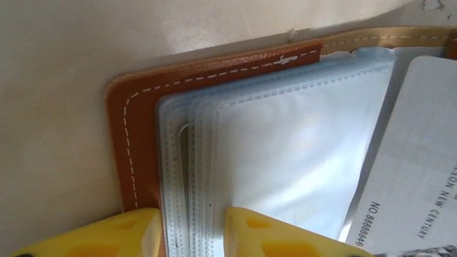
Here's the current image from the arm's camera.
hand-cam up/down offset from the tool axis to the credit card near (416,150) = up 12 mm
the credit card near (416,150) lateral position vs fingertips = right 73 mm
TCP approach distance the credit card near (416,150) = 18 mm
